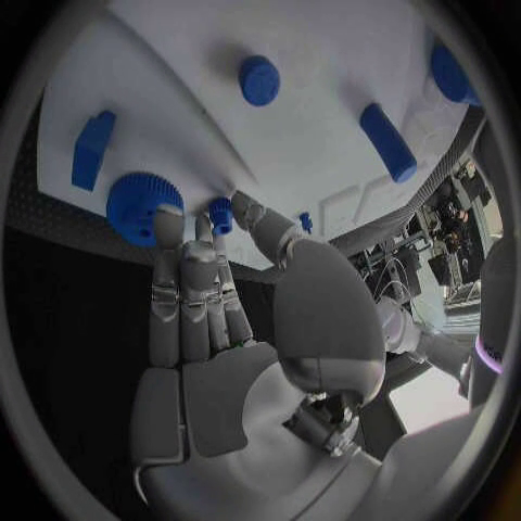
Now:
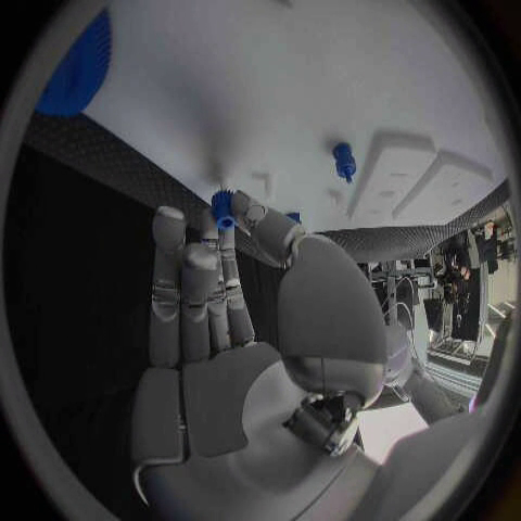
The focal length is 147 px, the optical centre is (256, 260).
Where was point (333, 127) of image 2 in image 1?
[296, 209]
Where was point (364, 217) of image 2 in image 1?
[334, 232]
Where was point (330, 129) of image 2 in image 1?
[294, 210]
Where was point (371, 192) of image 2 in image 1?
[330, 222]
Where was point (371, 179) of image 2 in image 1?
[326, 219]
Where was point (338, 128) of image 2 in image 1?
[298, 208]
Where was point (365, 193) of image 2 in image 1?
[326, 224]
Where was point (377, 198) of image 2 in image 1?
[336, 222]
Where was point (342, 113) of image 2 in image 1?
[298, 203]
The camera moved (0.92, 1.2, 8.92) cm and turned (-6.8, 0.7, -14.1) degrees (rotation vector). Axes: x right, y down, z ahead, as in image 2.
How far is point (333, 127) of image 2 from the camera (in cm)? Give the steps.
Match in image 1: (296, 209)
Lens distortion: too large to triangulate
Depth ≈ 6.9 cm
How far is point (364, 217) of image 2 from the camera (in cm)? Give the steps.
Match in image 1: (334, 232)
Lens distortion: too large to triangulate
Depth ≈ 16.9 cm
